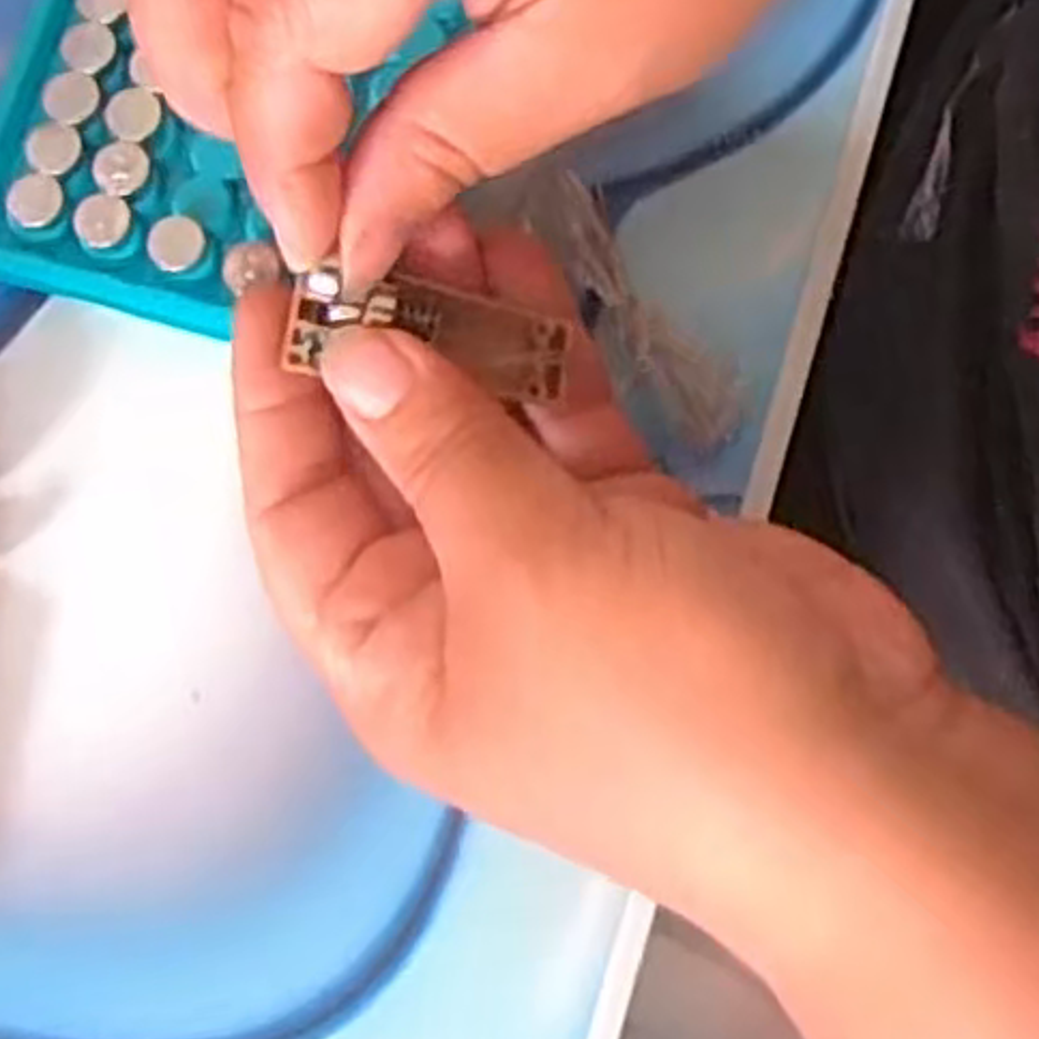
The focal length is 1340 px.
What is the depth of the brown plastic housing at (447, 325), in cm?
23.3
